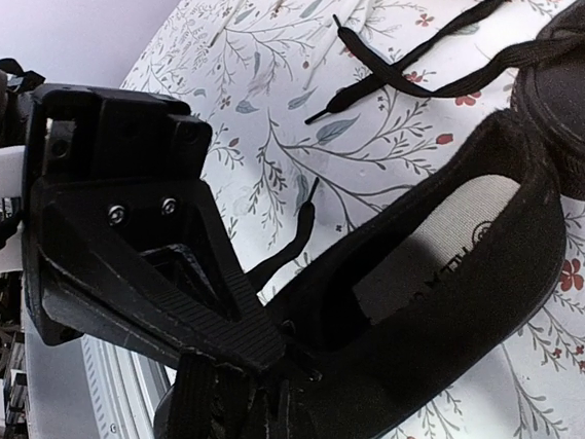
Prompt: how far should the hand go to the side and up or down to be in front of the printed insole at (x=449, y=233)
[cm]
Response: Right: 7.0 centimeters, then up: 2.8 centimeters

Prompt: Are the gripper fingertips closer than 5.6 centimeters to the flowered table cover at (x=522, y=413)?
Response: No

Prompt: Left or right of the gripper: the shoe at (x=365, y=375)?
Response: Right

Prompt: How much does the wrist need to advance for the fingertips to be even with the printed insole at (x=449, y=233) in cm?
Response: Approx. 5.3 centimeters

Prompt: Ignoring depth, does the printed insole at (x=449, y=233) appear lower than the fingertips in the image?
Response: No

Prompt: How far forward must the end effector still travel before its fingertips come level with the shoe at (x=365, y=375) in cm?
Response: Approx. 1.4 centimeters

